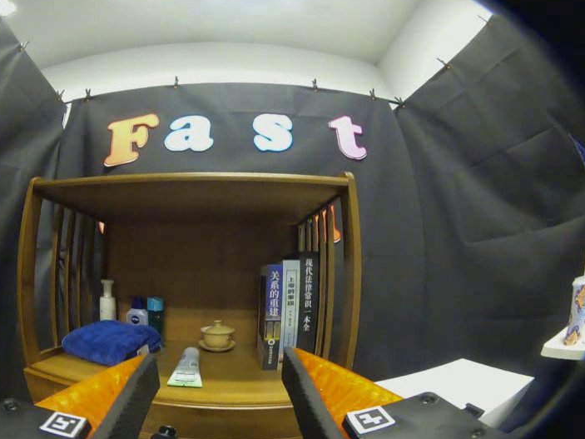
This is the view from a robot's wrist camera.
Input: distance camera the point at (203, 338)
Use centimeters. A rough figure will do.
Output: 62
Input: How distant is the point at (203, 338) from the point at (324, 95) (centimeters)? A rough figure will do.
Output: 179
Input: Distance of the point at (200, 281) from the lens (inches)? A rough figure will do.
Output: 29
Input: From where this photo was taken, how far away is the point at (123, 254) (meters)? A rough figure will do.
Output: 0.70
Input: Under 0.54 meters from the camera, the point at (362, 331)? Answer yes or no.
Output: No
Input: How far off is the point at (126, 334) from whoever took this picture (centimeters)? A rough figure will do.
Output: 47
